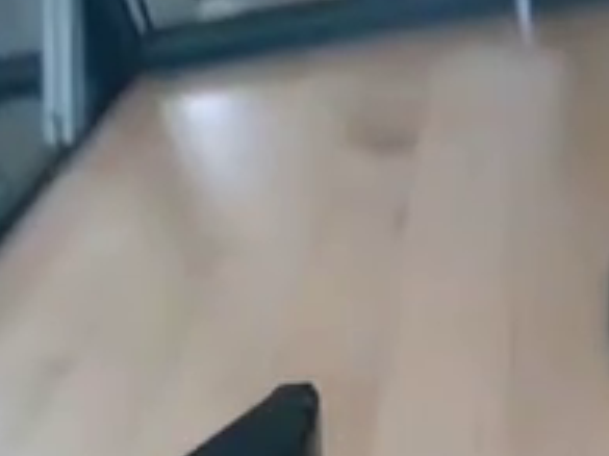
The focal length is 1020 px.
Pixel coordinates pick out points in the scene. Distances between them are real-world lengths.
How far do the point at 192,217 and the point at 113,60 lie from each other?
0.259m

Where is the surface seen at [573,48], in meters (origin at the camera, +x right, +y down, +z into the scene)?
(0.166, -0.110, 0.620)

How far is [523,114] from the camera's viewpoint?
1.821 ft

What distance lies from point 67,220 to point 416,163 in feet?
0.651

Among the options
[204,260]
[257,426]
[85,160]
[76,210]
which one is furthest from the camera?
[85,160]

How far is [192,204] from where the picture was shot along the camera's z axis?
55.9 cm

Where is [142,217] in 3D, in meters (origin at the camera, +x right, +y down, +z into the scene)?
(-0.086, -0.005, 0.559)

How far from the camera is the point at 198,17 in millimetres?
800

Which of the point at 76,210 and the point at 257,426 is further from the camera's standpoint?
the point at 76,210

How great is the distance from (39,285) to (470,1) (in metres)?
0.369

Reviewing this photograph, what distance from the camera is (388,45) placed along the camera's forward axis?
71.0 centimetres

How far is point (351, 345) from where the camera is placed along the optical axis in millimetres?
402

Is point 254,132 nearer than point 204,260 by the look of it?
No

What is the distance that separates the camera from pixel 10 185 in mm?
653

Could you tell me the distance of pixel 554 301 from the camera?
15.44 inches

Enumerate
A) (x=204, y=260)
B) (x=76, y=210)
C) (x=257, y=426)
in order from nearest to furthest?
1. (x=257, y=426)
2. (x=204, y=260)
3. (x=76, y=210)

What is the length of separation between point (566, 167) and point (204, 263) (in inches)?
7.13

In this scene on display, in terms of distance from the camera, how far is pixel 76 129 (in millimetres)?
692

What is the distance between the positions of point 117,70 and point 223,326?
375 millimetres

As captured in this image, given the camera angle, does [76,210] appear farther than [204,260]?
Yes

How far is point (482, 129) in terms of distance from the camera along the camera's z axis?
0.548m

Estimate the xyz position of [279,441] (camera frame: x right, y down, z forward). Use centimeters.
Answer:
(-0.2, 1.9, 9.0)

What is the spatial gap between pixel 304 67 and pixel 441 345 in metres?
0.367
